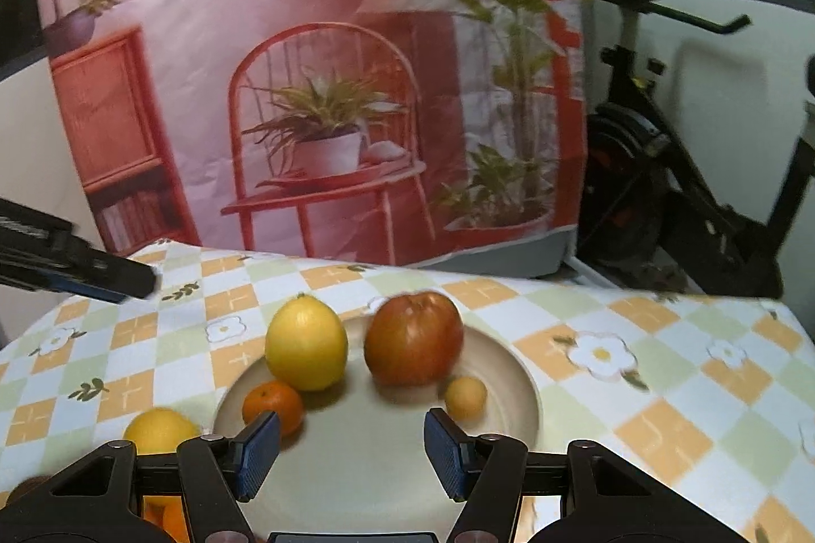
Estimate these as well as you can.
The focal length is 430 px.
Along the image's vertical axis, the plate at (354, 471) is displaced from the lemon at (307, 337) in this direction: down.
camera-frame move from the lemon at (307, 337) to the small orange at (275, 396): 2 cm to the left, 4 cm down and 2 cm back
